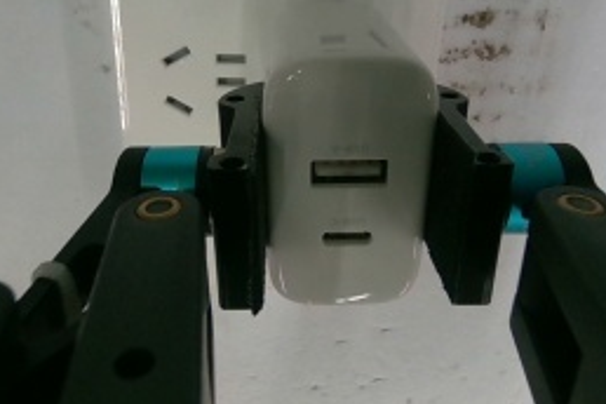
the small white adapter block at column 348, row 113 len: 2.8 in
